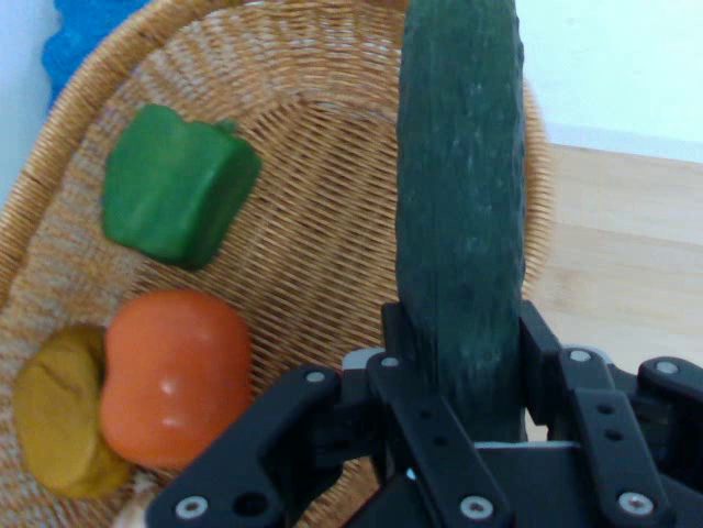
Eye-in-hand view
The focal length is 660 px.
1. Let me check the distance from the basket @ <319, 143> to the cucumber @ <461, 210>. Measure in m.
It comes to 0.236 metres.
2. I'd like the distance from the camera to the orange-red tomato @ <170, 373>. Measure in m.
I'd estimate 0.296 metres.
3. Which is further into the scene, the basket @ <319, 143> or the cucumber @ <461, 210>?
That's the basket.
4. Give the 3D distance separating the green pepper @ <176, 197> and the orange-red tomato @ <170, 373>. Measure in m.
They're about 0.091 metres apart.
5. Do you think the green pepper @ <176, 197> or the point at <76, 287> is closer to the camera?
The nearer one is the green pepper @ <176, 197>.
